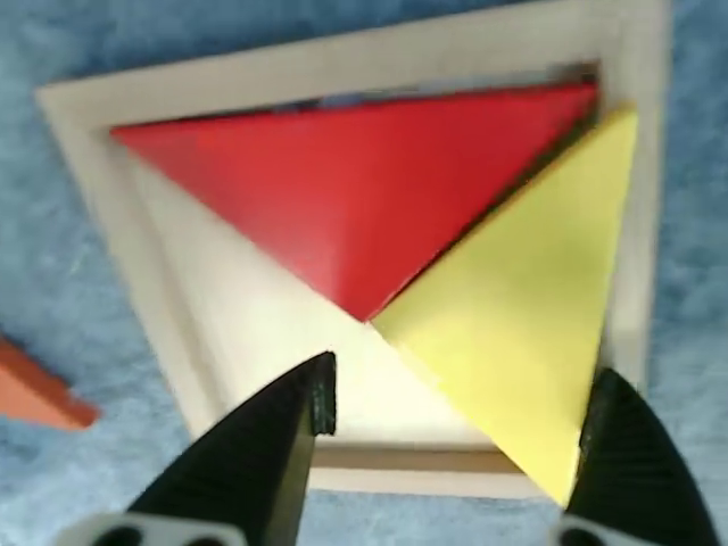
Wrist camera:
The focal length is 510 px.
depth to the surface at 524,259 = 0.10 metres.
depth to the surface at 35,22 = 0.11 metres.
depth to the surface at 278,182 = 0.11 metres.
